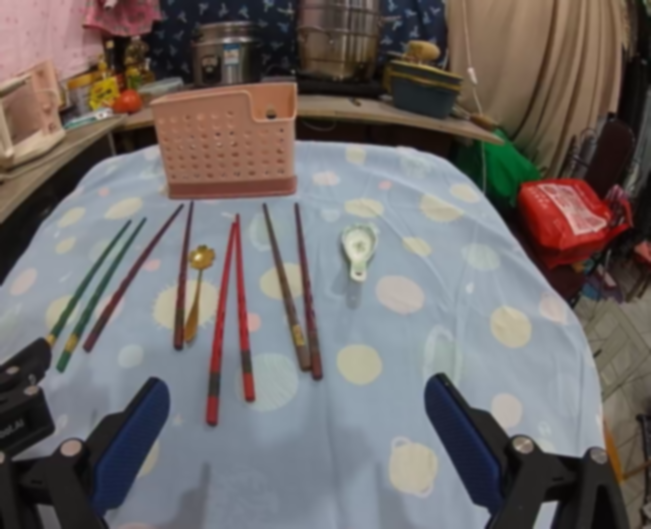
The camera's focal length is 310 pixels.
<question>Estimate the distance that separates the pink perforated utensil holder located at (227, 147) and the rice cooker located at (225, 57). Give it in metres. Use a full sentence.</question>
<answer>The real-world distance between the pink perforated utensil holder located at (227, 147) and the rice cooker located at (225, 57) is approximately 0.746 m.</answer>
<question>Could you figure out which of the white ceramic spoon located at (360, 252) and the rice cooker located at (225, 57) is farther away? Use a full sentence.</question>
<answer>Of the white ceramic spoon located at (360, 252) and the rice cooker located at (225, 57), the more distant from the viewpoint is the rice cooker.</answer>
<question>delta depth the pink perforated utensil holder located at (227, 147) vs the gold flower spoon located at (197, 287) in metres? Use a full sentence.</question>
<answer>The range offset of the pink perforated utensil holder located at (227, 147) beyond the gold flower spoon located at (197, 287) is 0.084 m.</answer>
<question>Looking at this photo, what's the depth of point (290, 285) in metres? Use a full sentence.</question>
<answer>The depth at point (290, 285) is 0.290 m.</answer>
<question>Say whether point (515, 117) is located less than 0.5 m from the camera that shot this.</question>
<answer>no</answer>
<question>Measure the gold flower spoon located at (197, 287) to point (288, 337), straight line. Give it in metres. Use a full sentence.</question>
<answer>The estimated distance from point (288, 337) to the gold flower spoon located at (197, 287) is 0.106 m.</answer>
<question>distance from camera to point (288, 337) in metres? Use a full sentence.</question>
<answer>In this image, the depth of point (288, 337) is roughly 0.246 m.</answer>
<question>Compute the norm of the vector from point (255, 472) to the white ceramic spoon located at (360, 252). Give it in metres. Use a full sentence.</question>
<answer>Between point (255, 472) and the white ceramic spoon located at (360, 252), the distance is 0.235 m.</answer>
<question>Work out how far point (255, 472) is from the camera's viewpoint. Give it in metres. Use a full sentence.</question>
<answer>In this image, the depth of point (255, 472) is roughly 0.161 m.</answer>
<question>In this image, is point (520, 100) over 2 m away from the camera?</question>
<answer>no</answer>
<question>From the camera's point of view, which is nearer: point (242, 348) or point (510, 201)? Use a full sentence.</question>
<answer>Looking at point (242, 348) and point (510, 201), the camera sits closer to point (242, 348).</answer>
